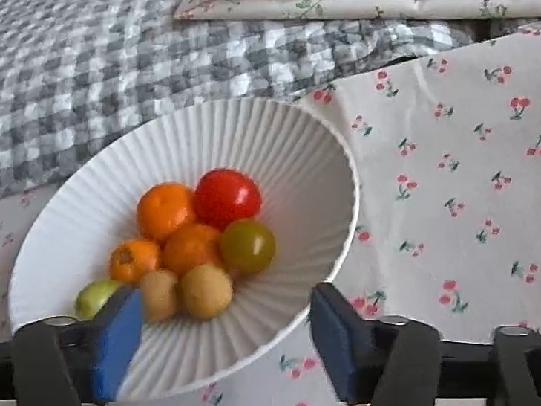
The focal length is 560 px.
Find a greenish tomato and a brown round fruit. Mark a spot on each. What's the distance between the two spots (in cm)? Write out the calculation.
Greenish tomato: pixel (248, 245), depth ≈ 28.3 cm
Brown round fruit: pixel (207, 288), depth ≈ 27.5 cm
Gap across the image ≈ 2.9 cm
Depth gap = 28.3 - 27.5 = 0.8 cm
Straight-line distance = √(gap across the image² + depth gap²) = √(2.9² + 0.8²) = 3.0 cm
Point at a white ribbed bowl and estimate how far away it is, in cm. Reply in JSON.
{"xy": [301, 167], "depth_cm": 32.1}
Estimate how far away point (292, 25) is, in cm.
41.9
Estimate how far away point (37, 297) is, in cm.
31.7
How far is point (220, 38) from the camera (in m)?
0.435
